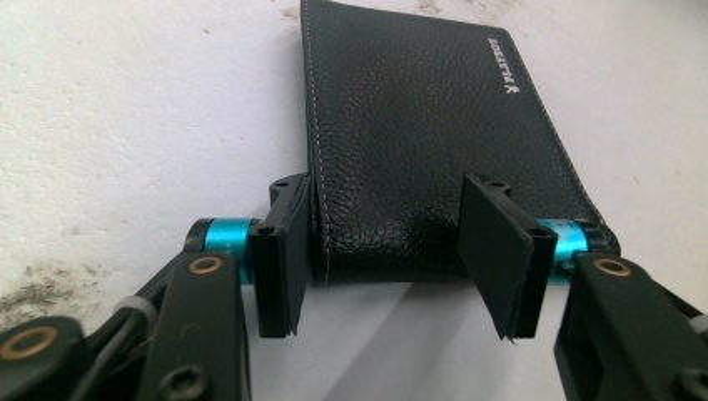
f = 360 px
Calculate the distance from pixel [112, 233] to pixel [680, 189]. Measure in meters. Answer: 0.224 m
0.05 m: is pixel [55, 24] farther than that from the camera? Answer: yep
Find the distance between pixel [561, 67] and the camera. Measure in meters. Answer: 0.191 m
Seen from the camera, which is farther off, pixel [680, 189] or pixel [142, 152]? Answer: pixel [680, 189]
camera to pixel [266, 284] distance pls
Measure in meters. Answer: 0.073 m
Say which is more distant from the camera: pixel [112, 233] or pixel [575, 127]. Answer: pixel [575, 127]
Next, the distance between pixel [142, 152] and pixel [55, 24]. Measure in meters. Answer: 0.068 m
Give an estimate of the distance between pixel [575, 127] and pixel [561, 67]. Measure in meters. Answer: 0.043 m
